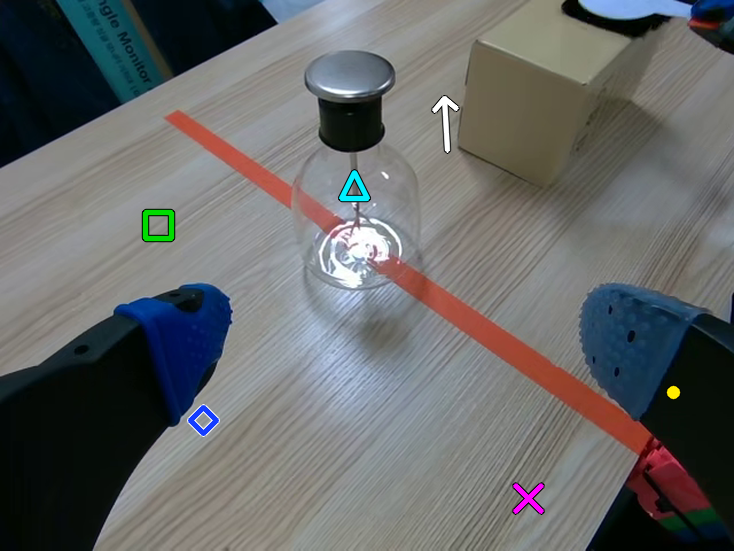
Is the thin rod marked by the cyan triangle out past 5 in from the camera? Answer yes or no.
Yes.
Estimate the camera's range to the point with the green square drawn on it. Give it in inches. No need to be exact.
About 16 in.
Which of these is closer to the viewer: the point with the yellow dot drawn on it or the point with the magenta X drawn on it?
The point with the yellow dot drawn on it is in front.
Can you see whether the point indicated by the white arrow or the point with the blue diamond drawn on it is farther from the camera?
The point indicated by the white arrow lies farther out.
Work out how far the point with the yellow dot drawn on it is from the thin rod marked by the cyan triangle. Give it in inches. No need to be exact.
It's about 9 in.
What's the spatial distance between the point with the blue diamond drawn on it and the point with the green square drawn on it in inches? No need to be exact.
I'd say 8 in.
